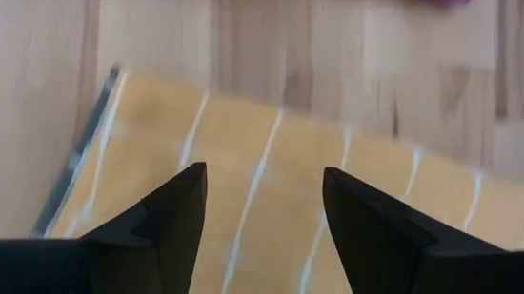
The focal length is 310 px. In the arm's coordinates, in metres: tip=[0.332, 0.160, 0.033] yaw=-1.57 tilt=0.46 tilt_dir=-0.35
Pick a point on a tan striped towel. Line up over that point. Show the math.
Tan striped towel: at (246, 161)
Where the gripper would land: (245, 168)
Gap right in the picture ~ 0.001 m
Gap up in the picture ~ 0.003 m
Picture right, in the arm's axes = (cos(yaw), sin(yaw)) = (cos(-1.57), sin(-1.57)) = (0.001, -1.000)
Picture up, in the arm's axes = (-sin(yaw), cos(yaw)) = (1.000, 0.001)
Move = gap right * picture right + gap up * picture up = 0.001 * (0.001, -1.000) + 0.003 * (1.000, 0.001) = (0.003, -0.001) m
Goal = tip + move = (0.332, 0.160) + (0.003, -0.001) = (0.335, 0.159) m
Length of the move = sqrt(0.003**2 + (-0.001)**2) = 0.003 m
Already lined up (within 0.02 m)? 0.003 < 0.02, so yes
